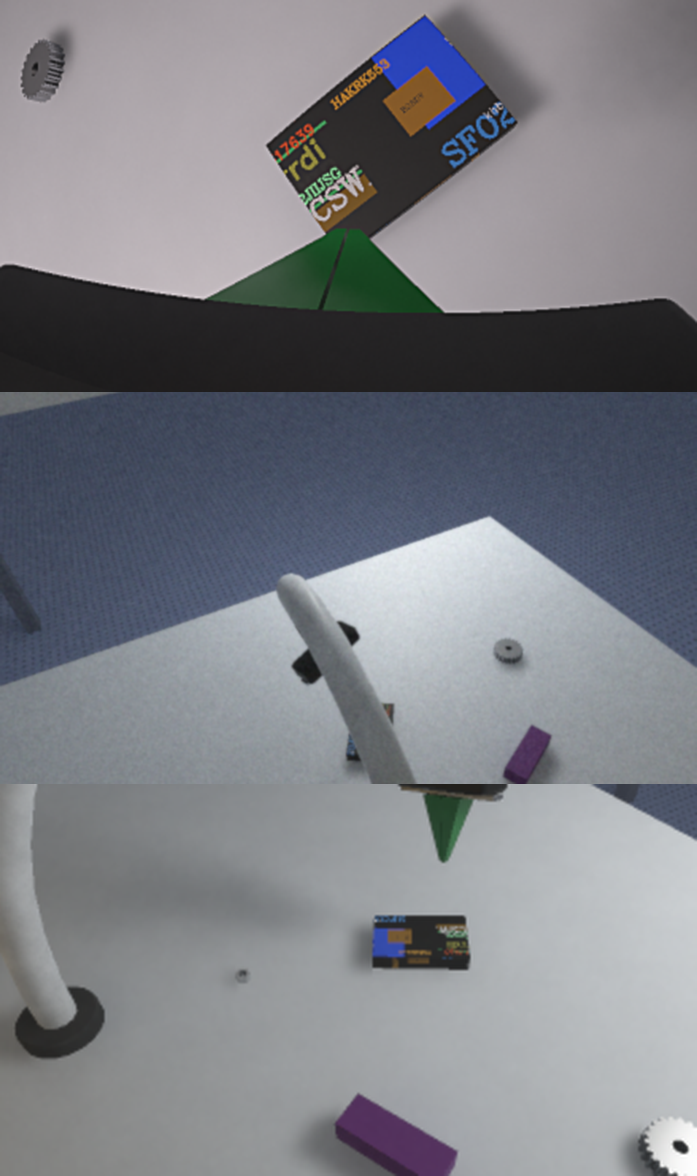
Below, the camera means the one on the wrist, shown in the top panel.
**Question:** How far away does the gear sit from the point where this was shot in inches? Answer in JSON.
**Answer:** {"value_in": 11.6}

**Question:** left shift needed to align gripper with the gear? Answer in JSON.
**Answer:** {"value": true}

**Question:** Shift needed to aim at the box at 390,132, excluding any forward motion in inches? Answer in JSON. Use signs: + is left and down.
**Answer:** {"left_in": -0.6, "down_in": -0.9}

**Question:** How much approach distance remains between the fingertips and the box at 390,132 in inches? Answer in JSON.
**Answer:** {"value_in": 3.5}

